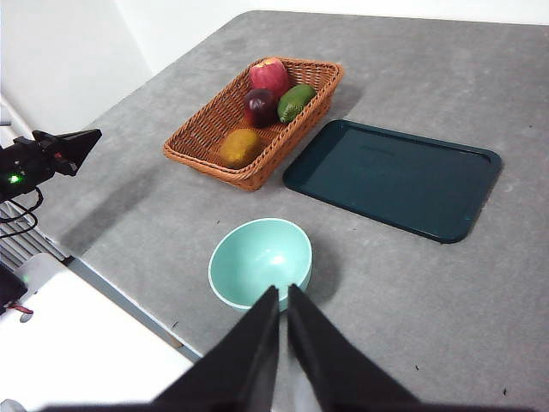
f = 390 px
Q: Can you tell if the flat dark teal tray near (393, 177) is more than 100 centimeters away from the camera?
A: no
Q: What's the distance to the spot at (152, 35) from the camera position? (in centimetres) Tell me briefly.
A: The camera is separated from the spot at (152, 35) by 142.9 centimeters.
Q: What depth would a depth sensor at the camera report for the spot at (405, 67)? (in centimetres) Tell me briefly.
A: The estimated depth of the spot at (405, 67) from the camera is 71.0 centimeters.
